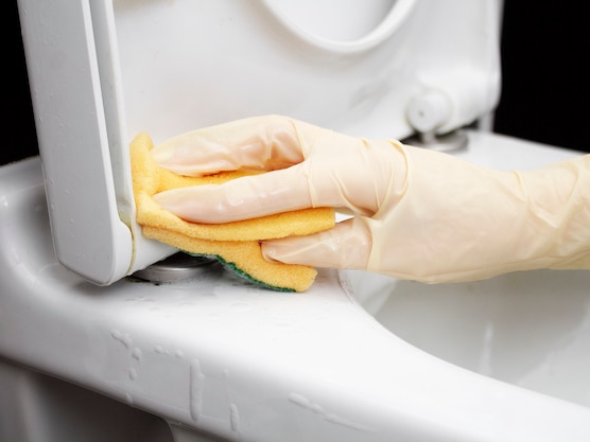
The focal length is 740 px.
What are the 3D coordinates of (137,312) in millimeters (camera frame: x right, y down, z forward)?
(-114, 66, 538)

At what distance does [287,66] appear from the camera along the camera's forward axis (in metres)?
0.70

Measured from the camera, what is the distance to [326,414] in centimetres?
47

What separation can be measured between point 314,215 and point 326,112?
26 cm

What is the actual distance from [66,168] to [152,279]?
0.40 feet

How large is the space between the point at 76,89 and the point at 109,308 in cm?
16

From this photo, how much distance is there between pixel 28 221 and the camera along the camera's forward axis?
1.91ft

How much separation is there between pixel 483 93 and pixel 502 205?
0.40 m

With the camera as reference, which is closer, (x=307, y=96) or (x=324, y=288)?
(x=324, y=288)

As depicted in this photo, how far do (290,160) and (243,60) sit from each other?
134 millimetres

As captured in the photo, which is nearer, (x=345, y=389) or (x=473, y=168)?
(x=345, y=389)

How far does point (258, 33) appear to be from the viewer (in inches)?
25.8

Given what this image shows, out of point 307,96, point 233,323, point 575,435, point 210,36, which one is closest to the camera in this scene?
point 575,435

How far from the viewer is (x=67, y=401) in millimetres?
669

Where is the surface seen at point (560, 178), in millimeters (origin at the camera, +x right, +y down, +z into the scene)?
(224, -36, 628)

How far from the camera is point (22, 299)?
568mm

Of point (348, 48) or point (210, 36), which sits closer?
point (210, 36)

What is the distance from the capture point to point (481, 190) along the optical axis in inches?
23.2

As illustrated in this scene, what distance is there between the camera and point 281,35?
0.67 metres

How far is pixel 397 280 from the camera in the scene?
779 millimetres

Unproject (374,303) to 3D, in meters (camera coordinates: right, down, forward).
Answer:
(0.08, 0.08, 0.75)

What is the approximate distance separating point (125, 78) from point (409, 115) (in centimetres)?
44

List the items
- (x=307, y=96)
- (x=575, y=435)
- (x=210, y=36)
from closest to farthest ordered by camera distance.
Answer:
(x=575, y=435) < (x=210, y=36) < (x=307, y=96)
